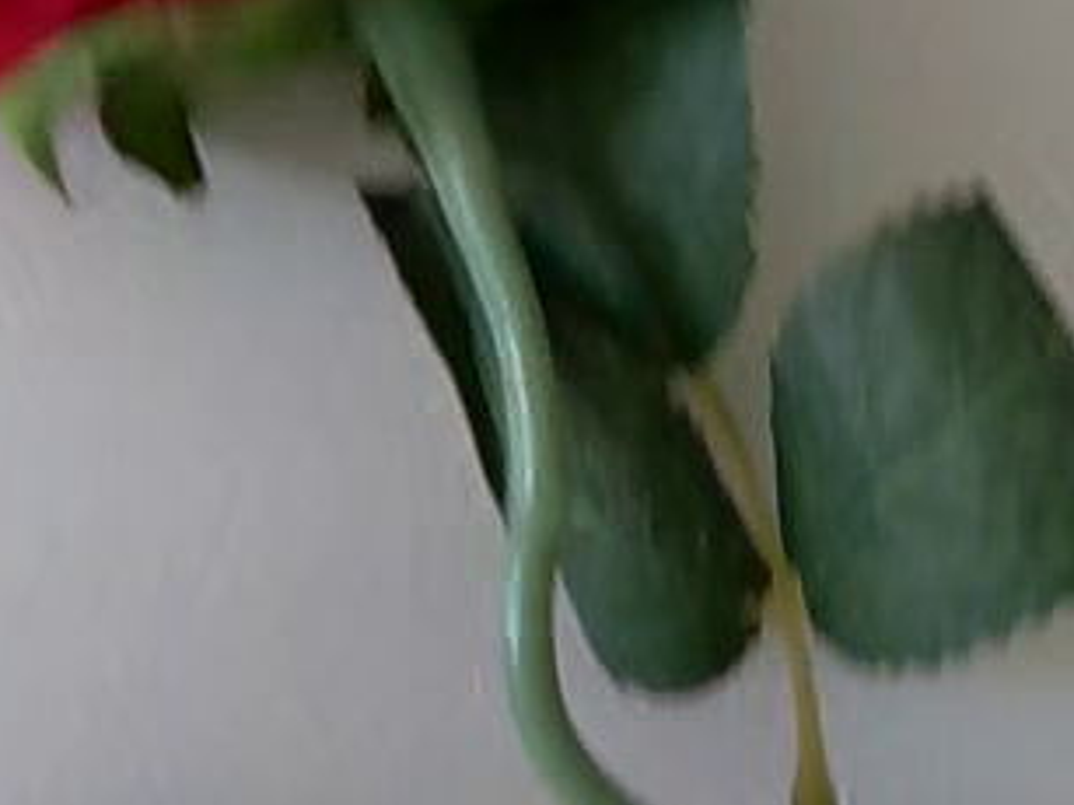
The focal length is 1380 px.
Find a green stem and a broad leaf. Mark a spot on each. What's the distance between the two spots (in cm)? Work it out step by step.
Green stem: at (421, 57), depth: about 10.9 cm
Broad leaf: at (935, 446), depth: about 10.7 cm
Offset in the image plane: about 5.1 cm
Depth offset = 10.9 - 10.7 = 0.2 cm
Total distance = sqrt(offset in the image plane^2 + depth offset^2) = sqrt(5.1^2 + 0.2^2) = 5.1 cm
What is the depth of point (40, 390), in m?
0.128
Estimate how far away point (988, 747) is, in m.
0.143
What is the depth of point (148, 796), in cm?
12.4
